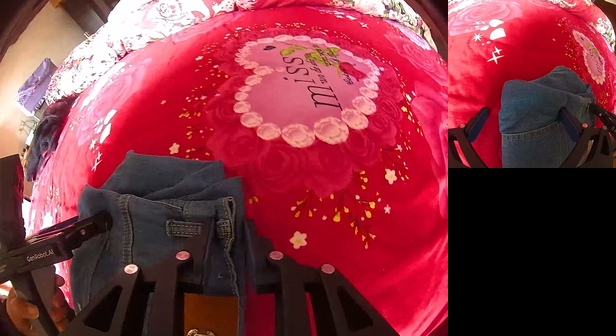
Prompt: For this image, determine the depth of the red bed at <527, 51>.
Response: 5.8 inches.

Prompt: Is the point at <552, 39> nearer to the point the photo was taken from than the folded pants at <536, 103>? Answer yes or no.
Response: No.

Prompt: Let me know the depth of the bright red plush floral blanket at <527, 42>.
Response: 6.0 inches.

Prompt: From this vantage point, how far off is the point at <532, 49>?
Response: 6.0 inches.

Prompt: Estimate the distance between the camera and the point at <493, 54>.
Response: 4.9 inches.

Prompt: The bright red plush floral blanket at <527, 42> is how far from the red bed at <527, 51>?
Response: 1.0 inches.

